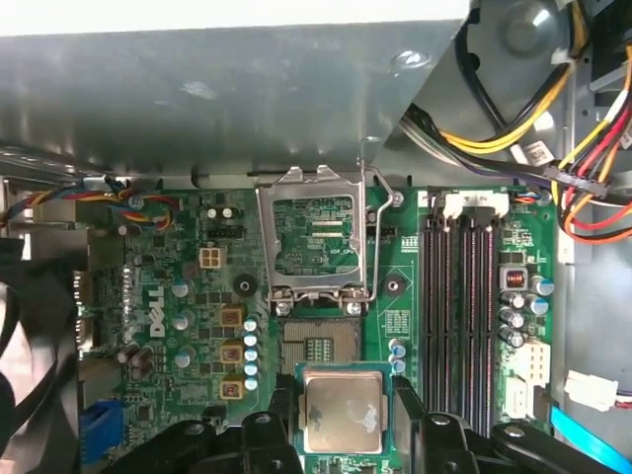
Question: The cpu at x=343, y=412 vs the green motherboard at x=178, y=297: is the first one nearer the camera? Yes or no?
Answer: yes

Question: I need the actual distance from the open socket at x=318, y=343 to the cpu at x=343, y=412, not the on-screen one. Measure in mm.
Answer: 47 millimetres

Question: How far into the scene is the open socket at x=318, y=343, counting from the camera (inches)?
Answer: 7.6 inches

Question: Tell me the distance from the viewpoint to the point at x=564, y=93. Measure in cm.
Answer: 19.8 centimetres

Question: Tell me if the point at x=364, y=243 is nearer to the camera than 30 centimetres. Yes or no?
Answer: yes

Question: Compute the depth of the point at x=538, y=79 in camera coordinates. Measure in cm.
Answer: 20.0 centimetres

